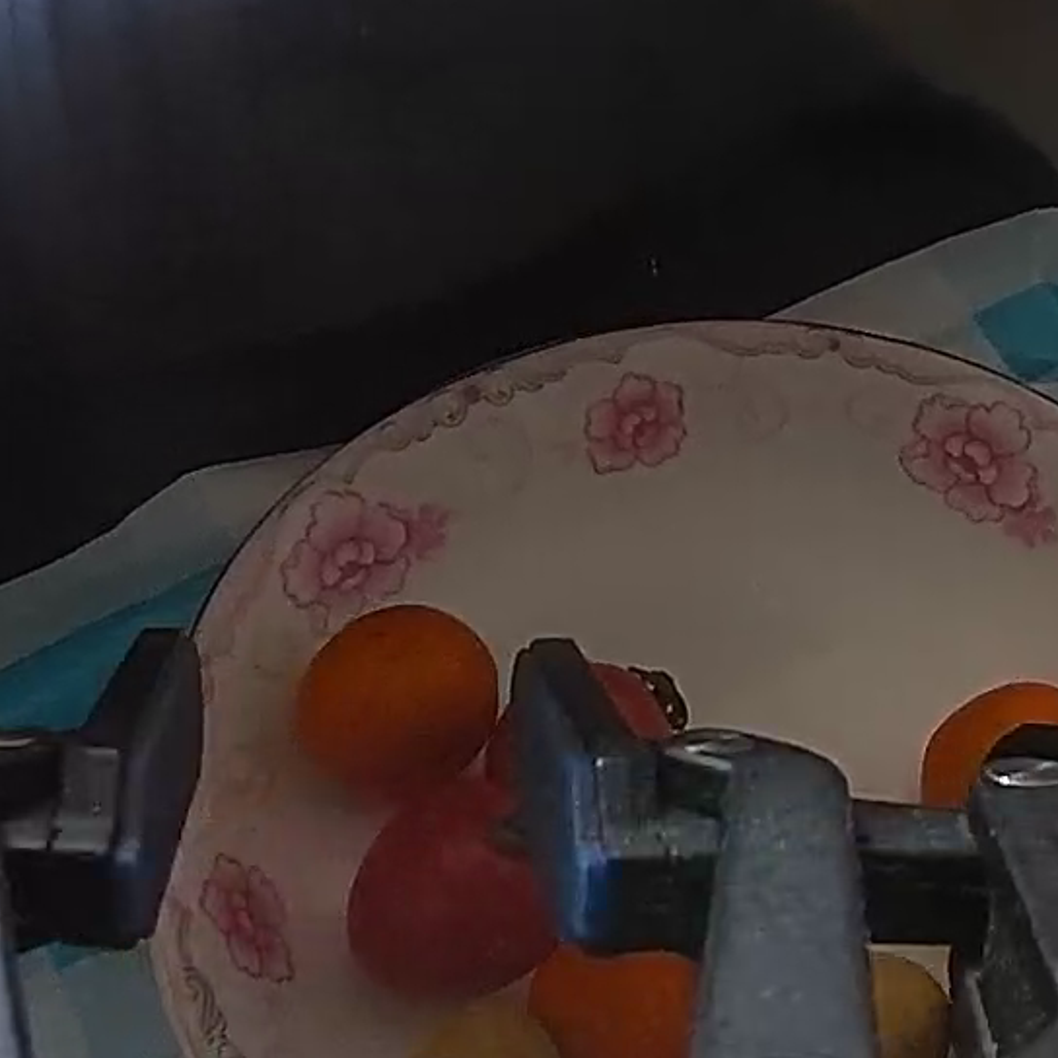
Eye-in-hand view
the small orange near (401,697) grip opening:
0.028 m
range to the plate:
0.248 m
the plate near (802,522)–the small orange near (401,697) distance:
0.085 m
